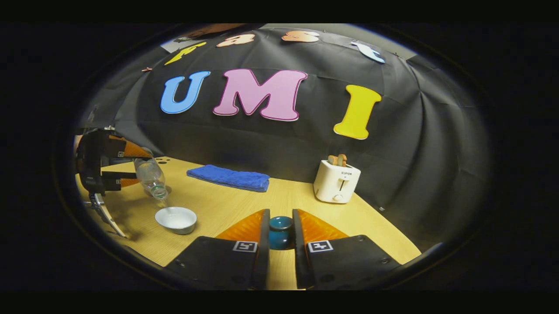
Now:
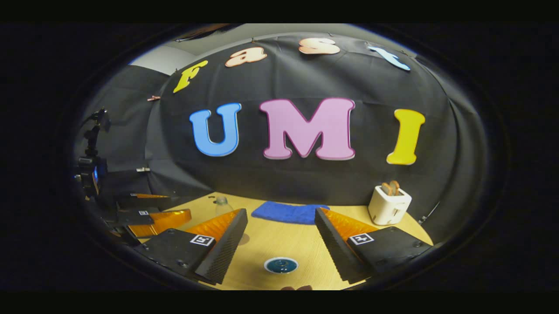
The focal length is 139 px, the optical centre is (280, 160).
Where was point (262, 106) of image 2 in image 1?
[226, 73]
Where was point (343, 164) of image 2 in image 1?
[288, 128]
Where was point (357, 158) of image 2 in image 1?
[301, 123]
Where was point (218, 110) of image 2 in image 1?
[190, 76]
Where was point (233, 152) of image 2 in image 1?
[188, 110]
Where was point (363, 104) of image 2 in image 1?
[317, 77]
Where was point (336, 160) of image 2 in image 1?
[279, 120]
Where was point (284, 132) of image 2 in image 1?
[236, 93]
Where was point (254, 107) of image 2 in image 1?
[220, 73]
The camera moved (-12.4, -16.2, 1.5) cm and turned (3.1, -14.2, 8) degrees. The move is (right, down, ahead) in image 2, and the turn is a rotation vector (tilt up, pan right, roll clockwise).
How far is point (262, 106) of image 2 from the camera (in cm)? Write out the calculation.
Match in image 1: (226, 73)
Lens distortion: too large to triangulate
Depth by eye ≈ 62.0 cm
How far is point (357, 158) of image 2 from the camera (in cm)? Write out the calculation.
Match in image 1: (301, 123)
Lens distortion: too large to triangulate
Depth by eye ≈ 55.5 cm
